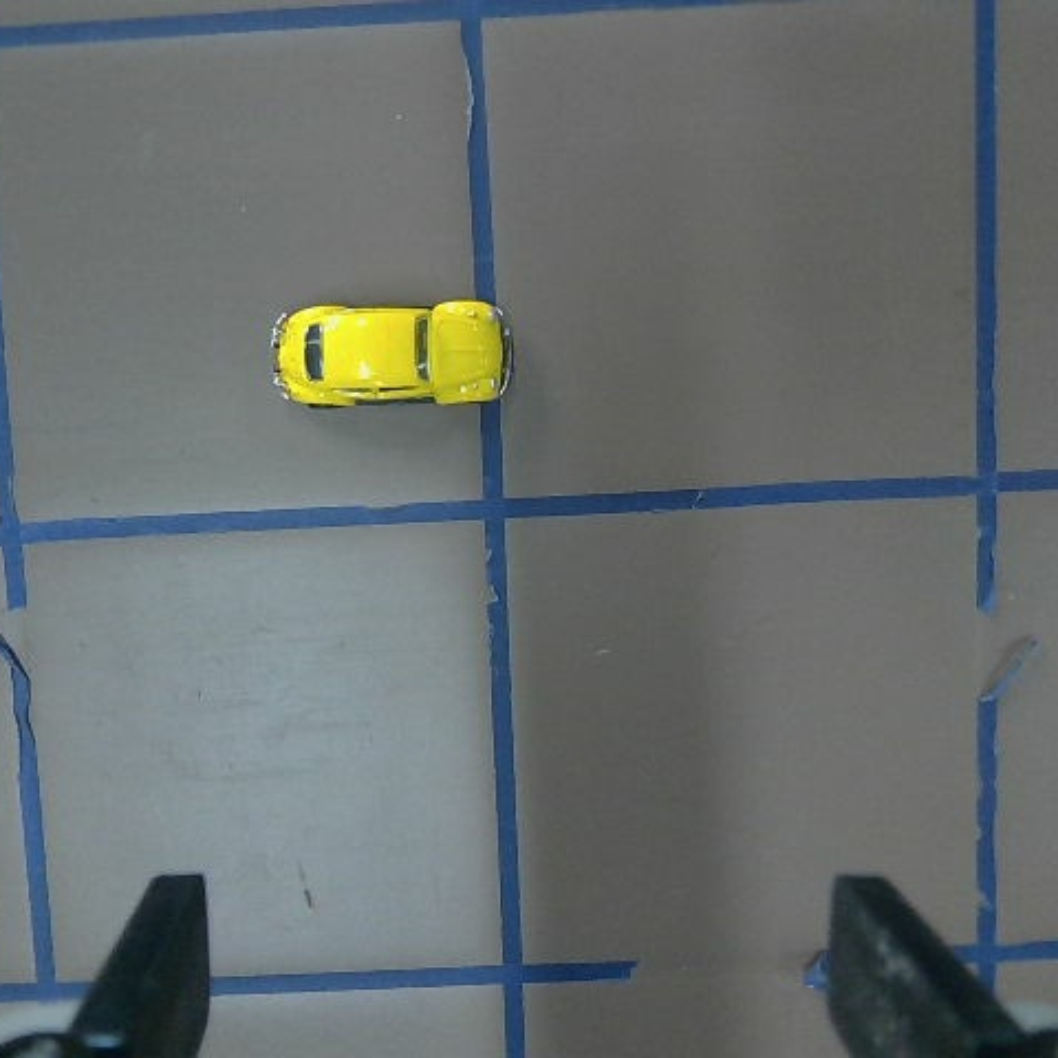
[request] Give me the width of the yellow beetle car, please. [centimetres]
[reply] 4.3 centimeters.
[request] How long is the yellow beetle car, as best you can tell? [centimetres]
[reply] 11.1 centimeters.
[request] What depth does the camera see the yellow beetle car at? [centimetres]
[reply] 47.0 centimeters.
